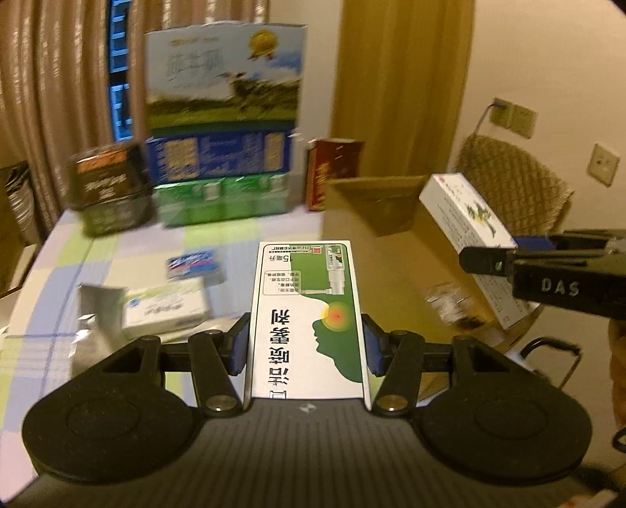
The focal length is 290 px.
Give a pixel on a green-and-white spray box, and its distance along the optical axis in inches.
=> (307, 313), 5 inches
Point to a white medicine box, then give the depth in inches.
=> (164, 309), 14 inches
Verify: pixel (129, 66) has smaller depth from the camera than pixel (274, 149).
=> no
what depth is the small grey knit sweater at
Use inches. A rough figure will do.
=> not found
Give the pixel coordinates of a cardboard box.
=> (376, 203)
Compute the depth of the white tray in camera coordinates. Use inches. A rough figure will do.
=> no white tray in view
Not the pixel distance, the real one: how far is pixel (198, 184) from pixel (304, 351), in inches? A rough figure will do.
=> 19 inches
